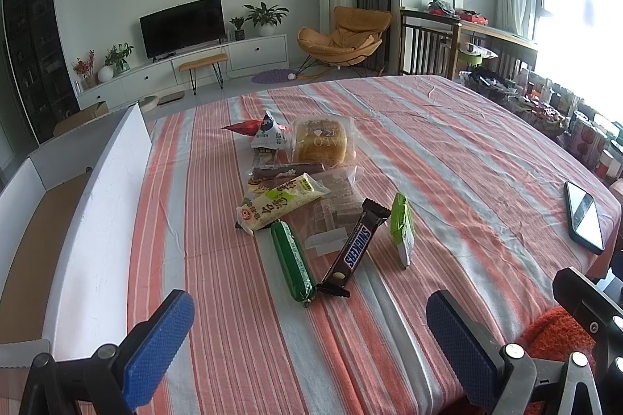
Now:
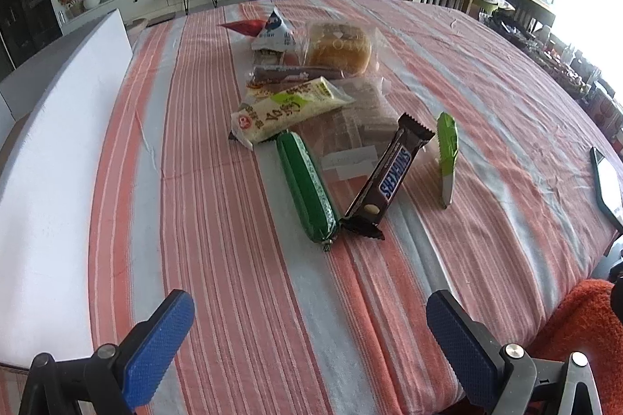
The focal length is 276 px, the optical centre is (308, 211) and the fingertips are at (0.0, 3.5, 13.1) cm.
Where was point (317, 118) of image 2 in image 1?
[302, 208]
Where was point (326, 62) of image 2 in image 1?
[310, 157]
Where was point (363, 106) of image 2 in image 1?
[337, 195]
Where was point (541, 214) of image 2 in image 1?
[500, 260]
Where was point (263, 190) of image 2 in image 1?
[262, 267]
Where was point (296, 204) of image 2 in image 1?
[284, 275]
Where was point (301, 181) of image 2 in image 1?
[287, 258]
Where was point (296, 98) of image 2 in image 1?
[284, 194]
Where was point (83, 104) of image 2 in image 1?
[118, 193]
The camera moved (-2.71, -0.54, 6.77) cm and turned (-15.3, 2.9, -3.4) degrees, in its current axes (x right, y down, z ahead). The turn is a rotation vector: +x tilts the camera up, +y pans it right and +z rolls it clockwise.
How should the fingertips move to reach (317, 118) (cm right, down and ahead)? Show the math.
In image 1: (302, 208)
Lens distortion: small
Without the rotation = (302, 208) rotated by (15.3, -2.9, 3.4) degrees = (290, 131)
Disparity in x = 290 - 317 = -27 px
Pixels from centre = 290 - 308 = -18 px
Depth = (focal length * move right - pixels from centre * move ahead) / disparity = (276 * (-2.71) - (-18) * 6.77) / (-27) = (-747.96 - (-121.86)) / (-27) = -626.1 / (-27) = 23.2 cm
Right of the camera ~ 0.8 cm
Down from the camera ~ -8.2 cm
From the fingertips = (right, down, depth) - fingertips = (0.8, -8.2, 23.2) - (0.0, 3.5, 13.1) = (0.8, -11.7, 10.1) cm
Between the fingers? no
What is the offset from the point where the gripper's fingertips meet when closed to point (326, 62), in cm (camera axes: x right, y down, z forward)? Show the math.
In image 1: (310, 157)
Lens distortion: too large to triangulate
Depth by eye ~ 26.9 cm
Right of the camera ~ 2.0 cm
Down from the camera ~ -16.4 cm
From the fingertips = (right, down, depth) - fingertips = (2.0, -16.4, 26.9) - (0.0, 3.5, 13.1) = (2.0, -19.9, 13.8) cm
Between the fingers? no
